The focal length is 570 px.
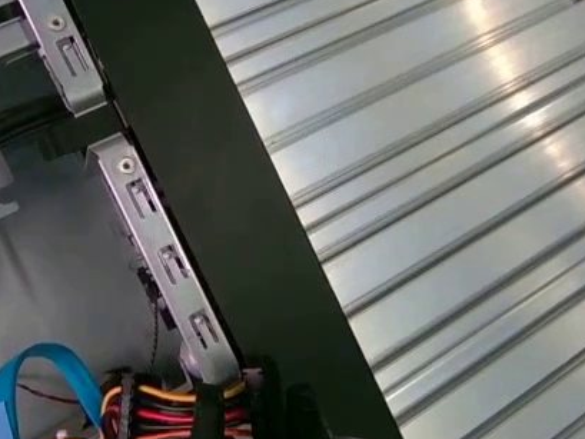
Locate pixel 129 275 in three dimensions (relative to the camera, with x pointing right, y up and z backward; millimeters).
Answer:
(-96, -33, -328)

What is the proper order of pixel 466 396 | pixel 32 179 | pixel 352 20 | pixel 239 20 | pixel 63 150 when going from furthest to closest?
pixel 466 396 → pixel 352 20 → pixel 239 20 → pixel 32 179 → pixel 63 150

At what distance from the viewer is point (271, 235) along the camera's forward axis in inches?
6.92

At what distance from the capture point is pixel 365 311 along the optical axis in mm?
386

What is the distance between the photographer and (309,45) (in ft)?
1.230

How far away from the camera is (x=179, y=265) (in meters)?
0.170

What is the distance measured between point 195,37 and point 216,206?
0.052 m

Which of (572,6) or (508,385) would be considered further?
(572,6)

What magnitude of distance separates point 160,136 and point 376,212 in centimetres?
24.5

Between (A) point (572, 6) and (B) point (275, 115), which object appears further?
(A) point (572, 6)

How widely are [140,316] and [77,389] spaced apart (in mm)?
126

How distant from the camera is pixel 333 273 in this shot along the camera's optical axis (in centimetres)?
37.8

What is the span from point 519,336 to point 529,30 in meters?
0.228

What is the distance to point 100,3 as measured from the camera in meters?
0.158

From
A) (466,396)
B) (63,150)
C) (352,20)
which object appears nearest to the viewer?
(63,150)

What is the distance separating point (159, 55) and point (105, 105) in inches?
0.88

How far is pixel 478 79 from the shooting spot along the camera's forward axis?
0.422m

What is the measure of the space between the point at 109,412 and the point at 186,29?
0.129m

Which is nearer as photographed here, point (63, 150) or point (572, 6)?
point (63, 150)

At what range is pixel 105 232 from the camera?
32.2 cm

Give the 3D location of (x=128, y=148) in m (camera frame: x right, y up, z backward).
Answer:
(-0.050, 0.022, -0.166)

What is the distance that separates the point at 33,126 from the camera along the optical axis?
18.0cm

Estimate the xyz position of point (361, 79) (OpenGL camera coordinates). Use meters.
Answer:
(0.046, 0.096, -0.388)
